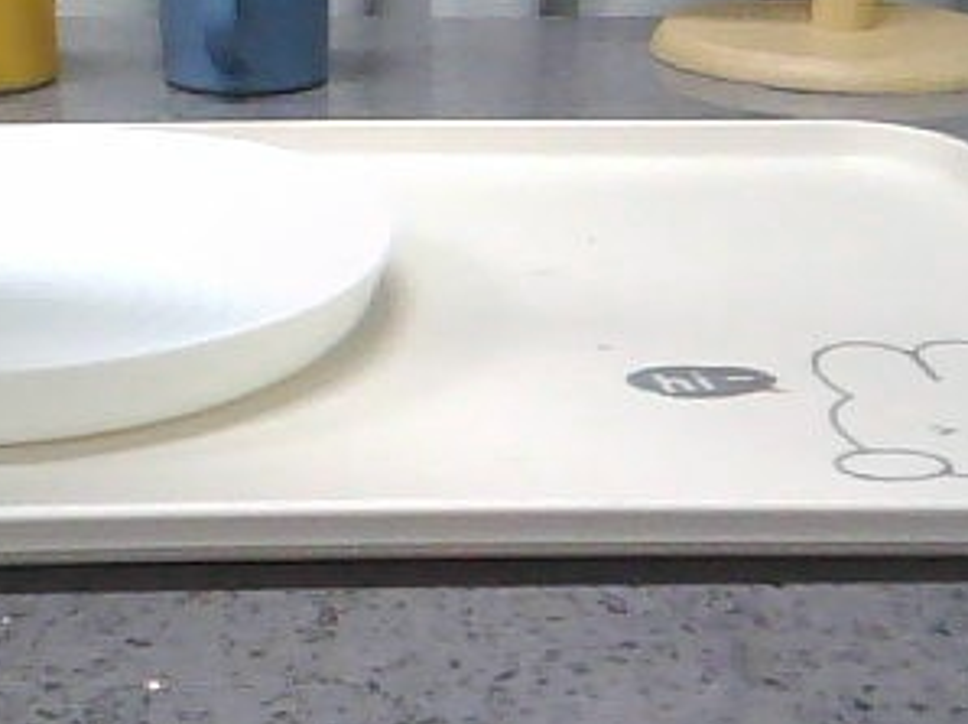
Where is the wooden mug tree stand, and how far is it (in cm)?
(849, 37), 66.7 cm
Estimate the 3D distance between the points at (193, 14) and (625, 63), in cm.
27.1
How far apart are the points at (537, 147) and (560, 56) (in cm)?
35.6
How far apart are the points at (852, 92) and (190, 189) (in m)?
0.294
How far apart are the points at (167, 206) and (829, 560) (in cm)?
24.4
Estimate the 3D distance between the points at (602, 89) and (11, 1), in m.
0.327
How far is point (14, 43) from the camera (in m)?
0.608
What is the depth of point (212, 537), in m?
0.266
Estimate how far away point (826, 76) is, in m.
0.620
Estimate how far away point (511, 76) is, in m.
0.783
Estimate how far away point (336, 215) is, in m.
0.423
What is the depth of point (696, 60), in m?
0.653
